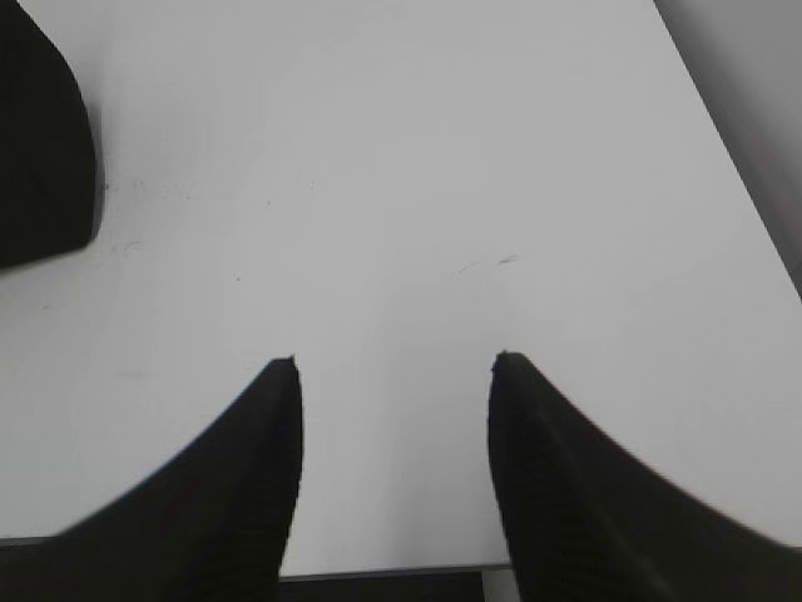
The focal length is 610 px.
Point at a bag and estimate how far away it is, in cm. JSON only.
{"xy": [45, 151], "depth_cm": 36.9}
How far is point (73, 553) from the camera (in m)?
0.061
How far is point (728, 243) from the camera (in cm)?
40.6
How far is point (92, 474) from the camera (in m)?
0.325
